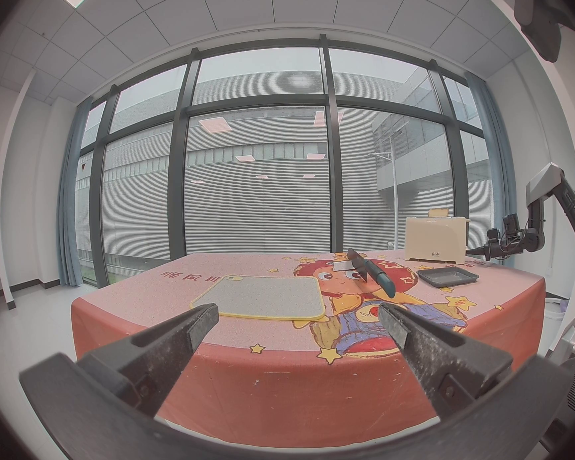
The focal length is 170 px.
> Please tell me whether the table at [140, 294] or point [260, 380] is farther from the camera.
The farther one is the table at [140, 294].
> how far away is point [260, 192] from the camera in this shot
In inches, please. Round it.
Point [260, 192] sits about 58 inches away.
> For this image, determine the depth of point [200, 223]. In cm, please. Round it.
I'd say 152 centimeters.
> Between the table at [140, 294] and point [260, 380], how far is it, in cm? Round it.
That's roughly 35 centimeters.
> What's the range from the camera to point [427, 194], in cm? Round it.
The depth is 134 centimeters.
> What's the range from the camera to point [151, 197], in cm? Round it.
Roughly 151 centimeters.
